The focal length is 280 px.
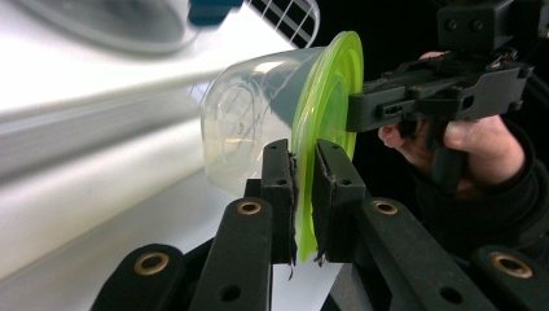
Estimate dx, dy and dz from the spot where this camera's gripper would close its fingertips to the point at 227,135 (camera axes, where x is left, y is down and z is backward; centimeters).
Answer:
(3.7, -1.9, -5.1)

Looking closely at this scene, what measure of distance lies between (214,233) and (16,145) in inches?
9.04

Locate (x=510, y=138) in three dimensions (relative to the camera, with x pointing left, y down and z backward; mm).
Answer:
(-182, -14, -215)

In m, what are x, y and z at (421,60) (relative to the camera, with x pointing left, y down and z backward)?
(-0.118, -0.077, -0.225)

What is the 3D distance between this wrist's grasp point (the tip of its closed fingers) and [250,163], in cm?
5.4

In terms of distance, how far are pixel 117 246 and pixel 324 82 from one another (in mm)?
289

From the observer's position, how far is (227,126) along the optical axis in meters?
0.165

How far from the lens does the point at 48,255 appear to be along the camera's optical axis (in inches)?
9.84

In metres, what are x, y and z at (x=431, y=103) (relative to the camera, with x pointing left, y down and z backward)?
(-0.096, -0.032, -0.171)

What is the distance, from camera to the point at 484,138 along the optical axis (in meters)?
0.199

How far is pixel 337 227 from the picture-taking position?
0.078 m

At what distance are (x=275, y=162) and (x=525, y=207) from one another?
276 millimetres

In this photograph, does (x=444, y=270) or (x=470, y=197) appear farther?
(x=470, y=197)

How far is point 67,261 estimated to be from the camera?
0.858 feet

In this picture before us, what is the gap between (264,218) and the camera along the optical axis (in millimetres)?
66

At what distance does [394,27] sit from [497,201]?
36.98 inches

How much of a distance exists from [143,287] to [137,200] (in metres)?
0.301

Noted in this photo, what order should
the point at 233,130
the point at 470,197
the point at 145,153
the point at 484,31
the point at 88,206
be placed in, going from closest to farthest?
the point at 233,130
the point at 484,31
the point at 470,197
the point at 88,206
the point at 145,153

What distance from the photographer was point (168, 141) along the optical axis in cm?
39.4

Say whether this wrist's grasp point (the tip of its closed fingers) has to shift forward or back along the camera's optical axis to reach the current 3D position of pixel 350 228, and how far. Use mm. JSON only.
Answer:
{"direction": "back", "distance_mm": 35}

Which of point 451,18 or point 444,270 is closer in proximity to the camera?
point 444,270

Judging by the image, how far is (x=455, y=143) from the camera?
19.0 cm

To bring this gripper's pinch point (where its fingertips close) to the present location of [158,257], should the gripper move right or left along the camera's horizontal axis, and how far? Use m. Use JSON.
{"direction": "left", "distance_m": 0.034}

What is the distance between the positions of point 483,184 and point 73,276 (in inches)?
14.94

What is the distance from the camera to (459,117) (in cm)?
17.1

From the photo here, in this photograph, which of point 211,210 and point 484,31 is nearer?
point 484,31

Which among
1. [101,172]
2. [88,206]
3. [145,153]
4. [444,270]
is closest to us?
[444,270]
